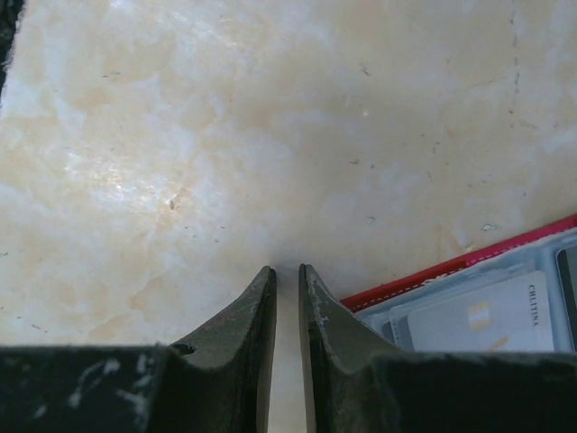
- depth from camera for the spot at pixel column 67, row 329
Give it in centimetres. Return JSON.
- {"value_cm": 15.7}
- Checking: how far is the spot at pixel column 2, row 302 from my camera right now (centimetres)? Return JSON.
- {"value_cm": 15.3}
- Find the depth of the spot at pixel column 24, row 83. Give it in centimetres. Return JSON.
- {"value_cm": 13.1}
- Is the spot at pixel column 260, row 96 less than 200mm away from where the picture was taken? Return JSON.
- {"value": true}
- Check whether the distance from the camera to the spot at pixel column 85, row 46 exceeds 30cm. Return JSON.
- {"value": false}
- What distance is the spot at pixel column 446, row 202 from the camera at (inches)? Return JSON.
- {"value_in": 5.7}
